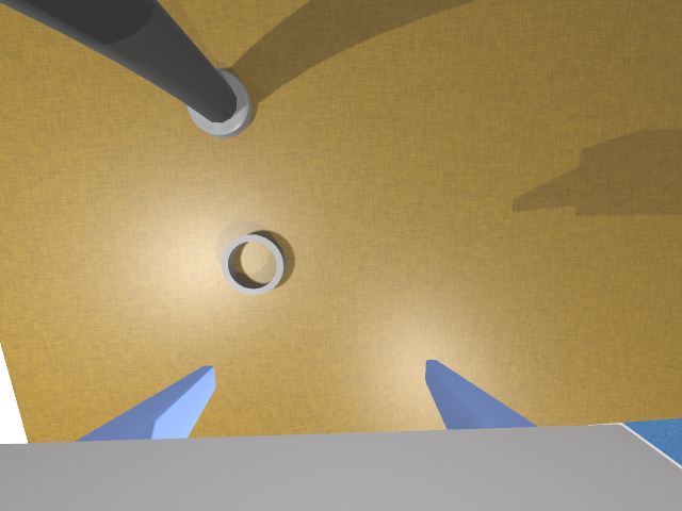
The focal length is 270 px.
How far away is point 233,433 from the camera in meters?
0.493

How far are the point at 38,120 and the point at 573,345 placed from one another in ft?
3.103

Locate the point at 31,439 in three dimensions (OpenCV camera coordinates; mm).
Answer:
(-559, 332, 486)

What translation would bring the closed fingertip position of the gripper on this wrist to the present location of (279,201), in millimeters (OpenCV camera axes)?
(-89, -142, 302)

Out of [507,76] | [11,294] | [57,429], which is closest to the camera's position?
[507,76]

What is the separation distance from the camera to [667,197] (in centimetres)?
44.2

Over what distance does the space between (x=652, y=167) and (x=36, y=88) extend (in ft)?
3.149

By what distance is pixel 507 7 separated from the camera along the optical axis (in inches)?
15.52

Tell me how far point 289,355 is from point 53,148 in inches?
19.26

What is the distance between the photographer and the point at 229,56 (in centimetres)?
39.6

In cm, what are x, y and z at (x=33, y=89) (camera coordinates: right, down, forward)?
(-45.5, -24.5, 39.8)

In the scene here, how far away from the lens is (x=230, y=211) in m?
0.431

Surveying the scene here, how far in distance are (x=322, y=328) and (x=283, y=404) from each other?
16.0cm

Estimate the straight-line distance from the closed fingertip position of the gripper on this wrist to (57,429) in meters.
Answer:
0.667

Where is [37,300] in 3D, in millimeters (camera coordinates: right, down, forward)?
(-504, 75, 447)

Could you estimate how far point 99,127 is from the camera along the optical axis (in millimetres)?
408

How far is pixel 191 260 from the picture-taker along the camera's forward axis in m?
0.442

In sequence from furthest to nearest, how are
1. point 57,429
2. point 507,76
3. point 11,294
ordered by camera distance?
point 57,429
point 11,294
point 507,76

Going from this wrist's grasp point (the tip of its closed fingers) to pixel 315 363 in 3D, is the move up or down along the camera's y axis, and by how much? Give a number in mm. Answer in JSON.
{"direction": "down", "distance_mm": 135}

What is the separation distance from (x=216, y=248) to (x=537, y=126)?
0.546 meters

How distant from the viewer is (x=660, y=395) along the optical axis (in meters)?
0.499

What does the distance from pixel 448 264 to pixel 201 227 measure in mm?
409

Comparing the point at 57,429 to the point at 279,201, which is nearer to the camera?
the point at 279,201

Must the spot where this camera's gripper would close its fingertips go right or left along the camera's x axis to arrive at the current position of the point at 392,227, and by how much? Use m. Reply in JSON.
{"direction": "right", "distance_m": 0.094}

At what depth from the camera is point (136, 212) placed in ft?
1.405
